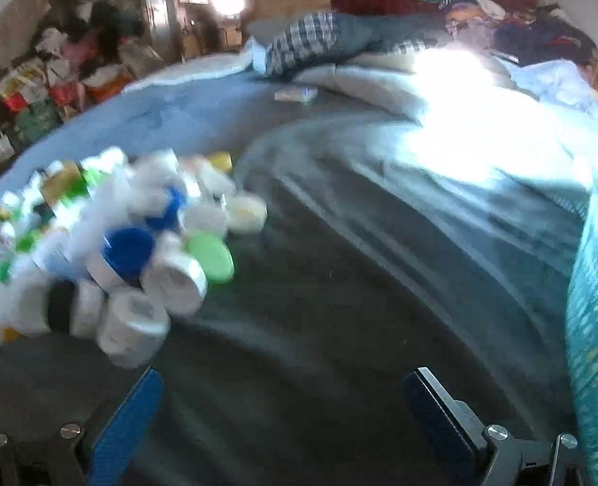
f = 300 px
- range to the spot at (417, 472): 82 mm.
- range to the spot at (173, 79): 728 mm.
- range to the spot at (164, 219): 158 mm.
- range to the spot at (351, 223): 199 mm.
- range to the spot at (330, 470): 84 mm.
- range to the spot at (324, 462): 86 mm.
